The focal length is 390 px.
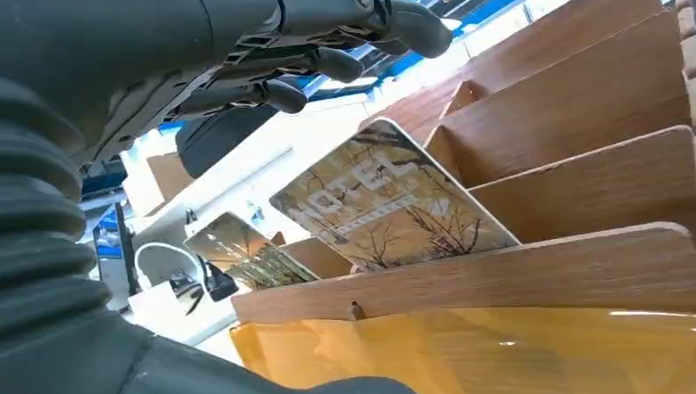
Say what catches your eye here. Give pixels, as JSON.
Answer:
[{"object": "patterned card", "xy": [389, 202]}]

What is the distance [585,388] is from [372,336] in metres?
0.064

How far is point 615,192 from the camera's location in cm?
9.5

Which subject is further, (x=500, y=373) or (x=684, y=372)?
(x=500, y=373)

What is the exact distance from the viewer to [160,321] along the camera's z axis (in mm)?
424

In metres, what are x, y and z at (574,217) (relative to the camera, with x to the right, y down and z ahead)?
(0.062, 0.006, 0.103)

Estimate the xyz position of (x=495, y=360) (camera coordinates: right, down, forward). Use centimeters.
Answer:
(3.9, 4.3, 9.8)

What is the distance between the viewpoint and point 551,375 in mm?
88

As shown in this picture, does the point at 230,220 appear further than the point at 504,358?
Yes

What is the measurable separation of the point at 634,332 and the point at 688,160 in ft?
0.134

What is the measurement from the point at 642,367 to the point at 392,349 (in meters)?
0.069

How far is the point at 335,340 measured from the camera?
0.144 m

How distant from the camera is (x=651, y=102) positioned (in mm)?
142

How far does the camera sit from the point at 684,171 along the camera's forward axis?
85 millimetres

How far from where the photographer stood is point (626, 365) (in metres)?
0.076

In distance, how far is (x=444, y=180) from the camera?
0.276 ft

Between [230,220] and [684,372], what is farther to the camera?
[230,220]

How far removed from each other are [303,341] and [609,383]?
4.45 inches
